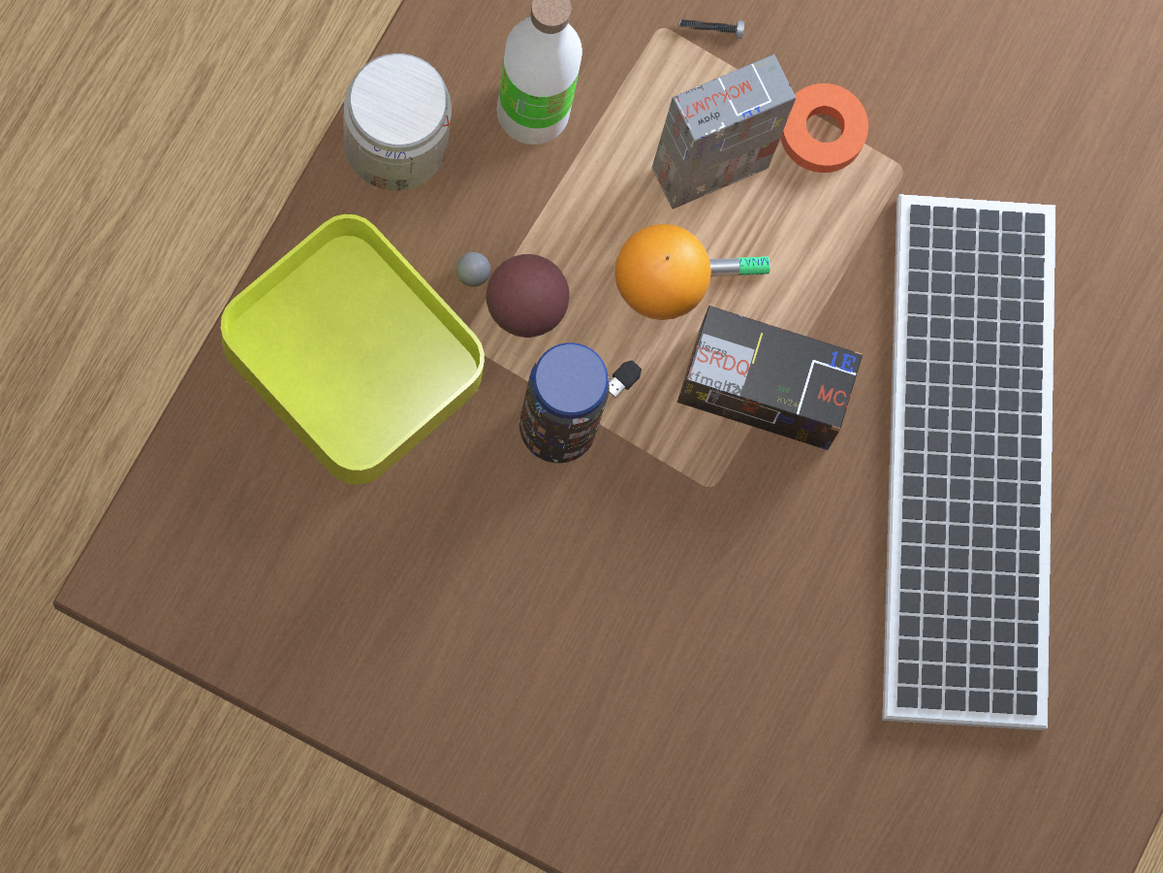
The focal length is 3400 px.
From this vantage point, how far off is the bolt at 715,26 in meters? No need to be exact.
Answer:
2.8 meters
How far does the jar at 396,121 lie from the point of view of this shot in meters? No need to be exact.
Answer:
2.7 meters
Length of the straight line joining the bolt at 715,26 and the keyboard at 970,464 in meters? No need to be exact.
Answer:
0.4 meters
